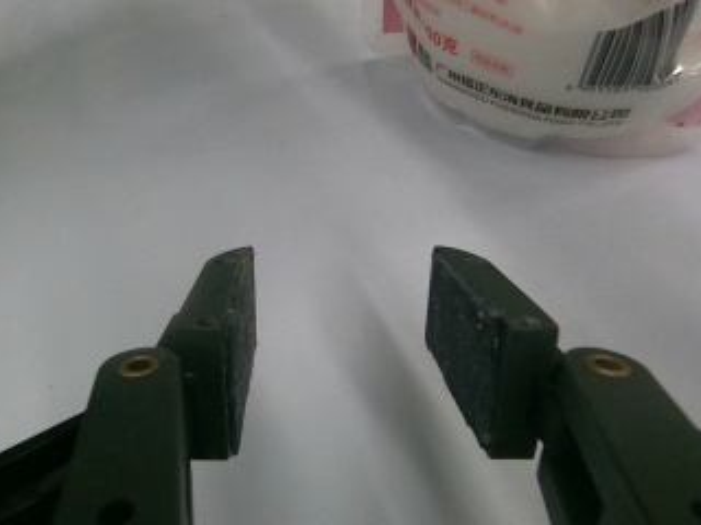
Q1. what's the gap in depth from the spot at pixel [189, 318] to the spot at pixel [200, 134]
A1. 11.6 centimeters behind.

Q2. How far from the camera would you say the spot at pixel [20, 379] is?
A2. 14.9 centimeters.

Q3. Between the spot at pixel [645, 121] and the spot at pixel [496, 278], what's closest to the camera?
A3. The spot at pixel [496, 278] is nearer.

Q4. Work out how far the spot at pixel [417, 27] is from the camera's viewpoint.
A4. The camera is 15.1 centimeters from the spot at pixel [417, 27].

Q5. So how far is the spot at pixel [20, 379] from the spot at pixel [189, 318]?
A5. It's about 11.8 centimeters.

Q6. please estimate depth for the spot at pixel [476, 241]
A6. 15.5 centimeters from the camera.

